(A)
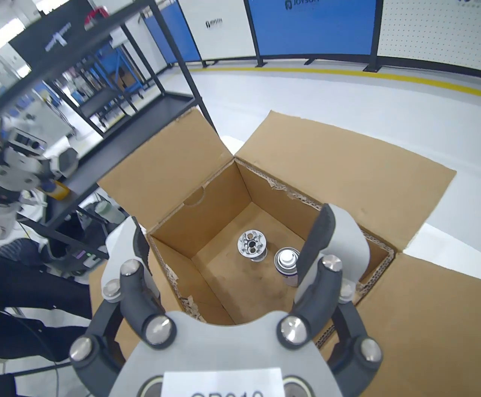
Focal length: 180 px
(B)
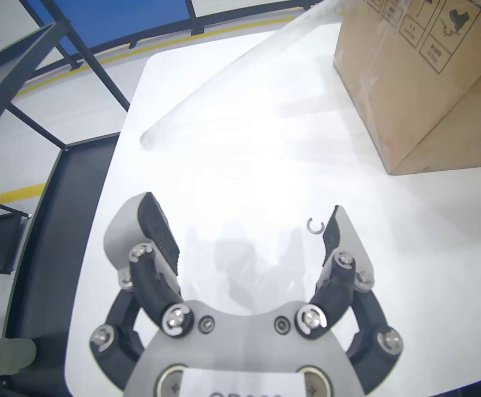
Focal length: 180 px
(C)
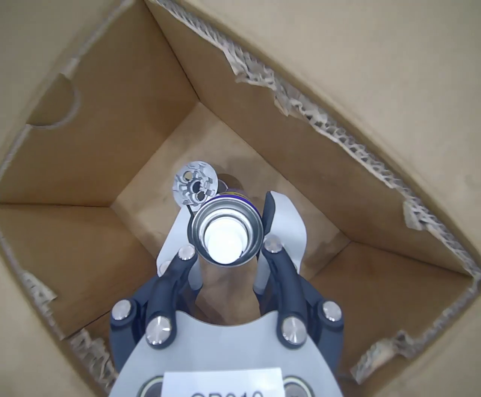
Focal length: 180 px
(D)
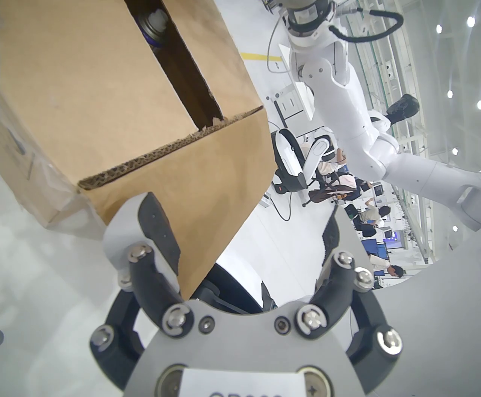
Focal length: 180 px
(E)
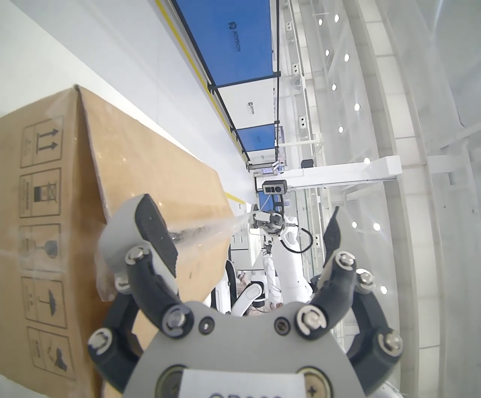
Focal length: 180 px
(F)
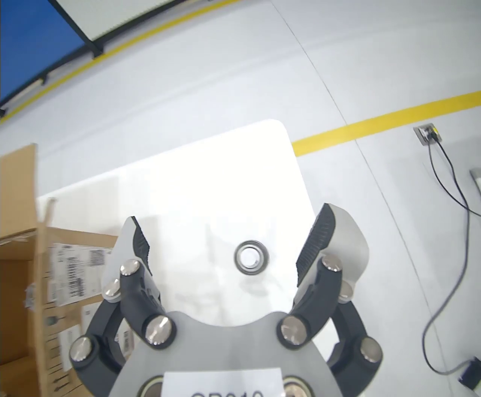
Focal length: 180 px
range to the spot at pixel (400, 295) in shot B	0.15 meters
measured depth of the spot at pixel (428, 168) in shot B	0.19 meters
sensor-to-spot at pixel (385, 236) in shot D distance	5.37 meters
